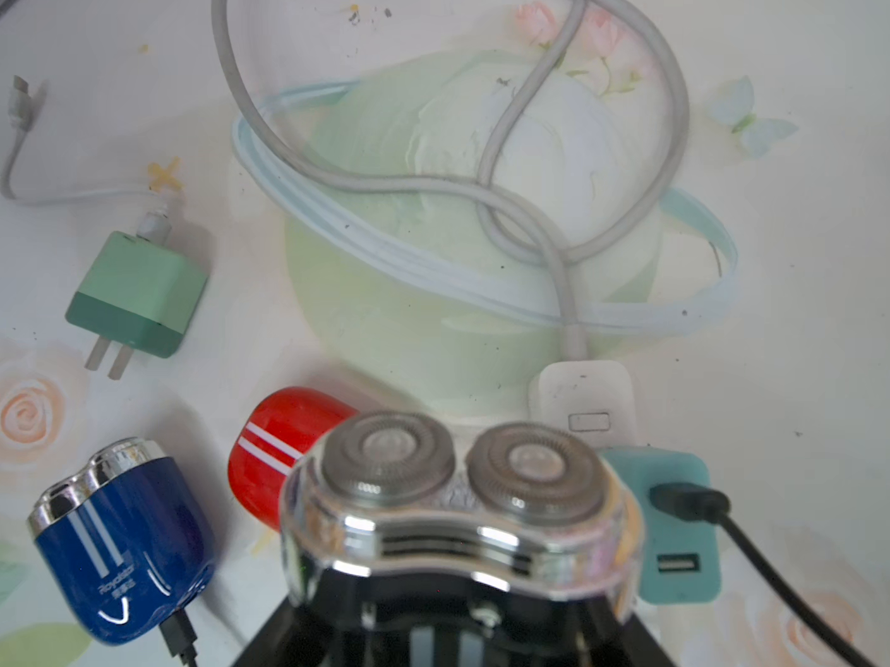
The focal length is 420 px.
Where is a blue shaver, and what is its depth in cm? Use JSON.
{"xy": [122, 545], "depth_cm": 16.8}
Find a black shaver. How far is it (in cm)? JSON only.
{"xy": [458, 499], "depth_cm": 6.1}
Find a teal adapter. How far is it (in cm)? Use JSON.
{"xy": [674, 532], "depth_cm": 12.7}
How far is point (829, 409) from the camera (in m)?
0.203
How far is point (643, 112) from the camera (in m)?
0.235
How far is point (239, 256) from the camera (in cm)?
22.5
